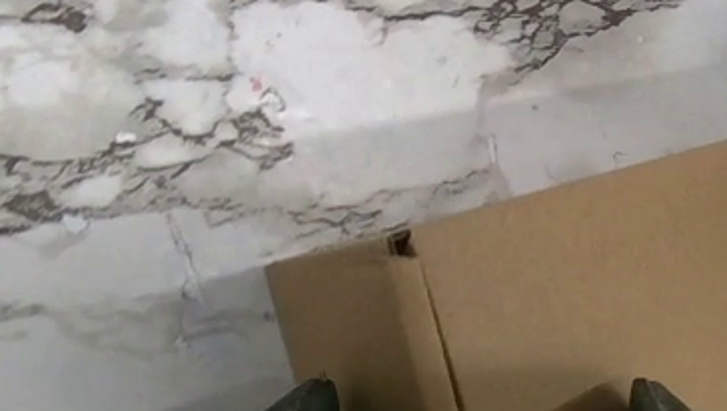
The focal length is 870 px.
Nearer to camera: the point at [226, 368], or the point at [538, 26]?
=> The point at [226, 368], by the look of it.
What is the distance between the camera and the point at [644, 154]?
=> Approximately 22.2cm.
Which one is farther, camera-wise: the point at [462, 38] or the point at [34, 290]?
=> The point at [462, 38], I'd say.
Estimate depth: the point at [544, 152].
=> 20.7cm.
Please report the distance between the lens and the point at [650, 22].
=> About 22.7cm.
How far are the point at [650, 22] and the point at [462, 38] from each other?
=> About 6.1cm, straight-line.
